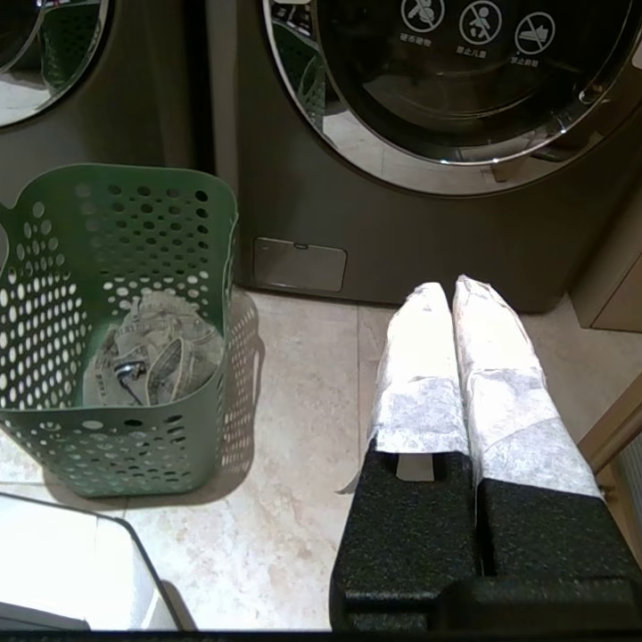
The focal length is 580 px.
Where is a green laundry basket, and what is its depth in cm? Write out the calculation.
Position in the image: (120, 230)
Endpoints: (76, 493), (95, 165)
Span in pixels = √((95 − 76)² + (493 − 165)²) = 329 px
Actual span ≈ 44.2 cm
Depth = focal length × actual span / span in pixels = 580 × 44.2 / 329 = 77.9 cm
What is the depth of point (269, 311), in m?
1.08
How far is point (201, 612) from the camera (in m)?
0.75
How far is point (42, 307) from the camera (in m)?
0.77
